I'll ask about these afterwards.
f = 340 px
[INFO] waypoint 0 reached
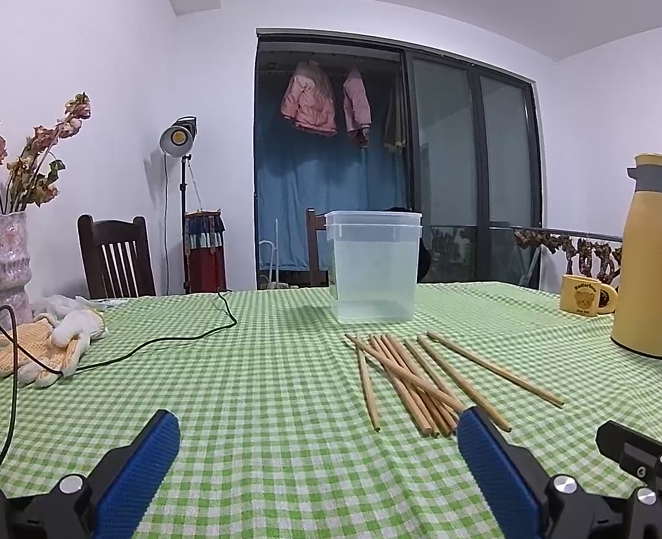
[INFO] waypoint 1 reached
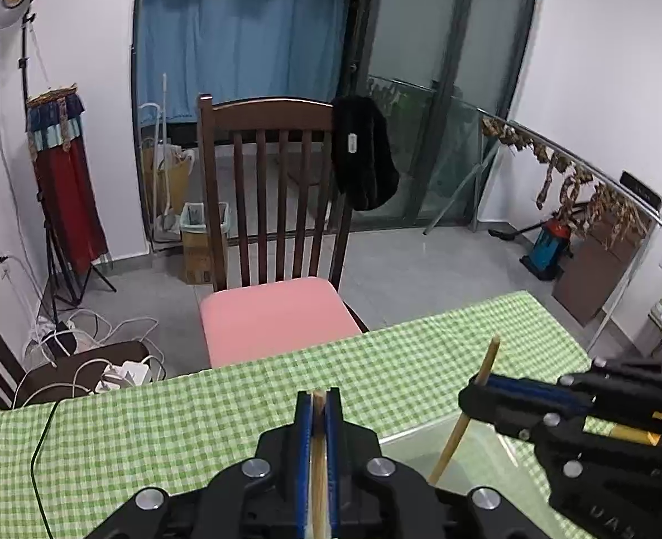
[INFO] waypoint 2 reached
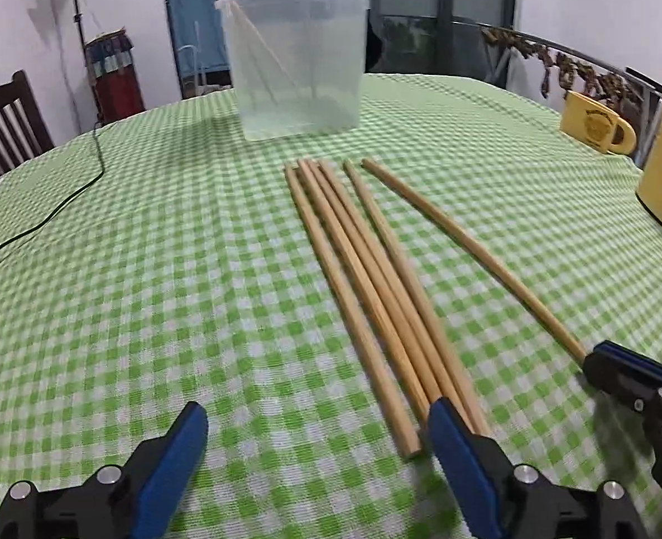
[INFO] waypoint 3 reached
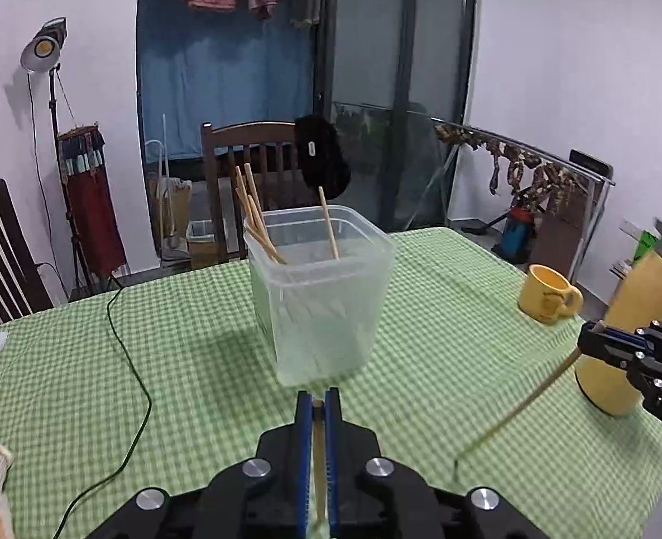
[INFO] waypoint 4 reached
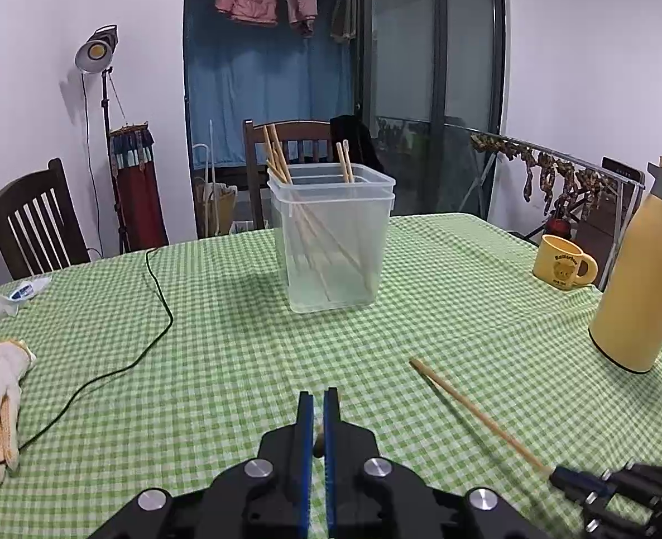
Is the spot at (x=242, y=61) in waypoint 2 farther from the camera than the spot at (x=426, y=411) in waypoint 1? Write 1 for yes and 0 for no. 0
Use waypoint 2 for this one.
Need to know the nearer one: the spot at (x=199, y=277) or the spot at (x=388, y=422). spot at (x=388, y=422)
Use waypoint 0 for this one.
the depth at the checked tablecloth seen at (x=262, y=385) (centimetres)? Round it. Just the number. 31
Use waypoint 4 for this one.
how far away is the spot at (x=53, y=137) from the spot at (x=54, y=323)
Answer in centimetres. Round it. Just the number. 118
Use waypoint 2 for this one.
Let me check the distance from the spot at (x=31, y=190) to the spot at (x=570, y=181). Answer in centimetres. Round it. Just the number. 65
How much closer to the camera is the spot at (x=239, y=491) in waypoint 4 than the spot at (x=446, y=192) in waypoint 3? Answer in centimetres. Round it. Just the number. 269
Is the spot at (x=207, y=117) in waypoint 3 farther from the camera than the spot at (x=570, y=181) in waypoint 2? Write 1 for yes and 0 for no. 1
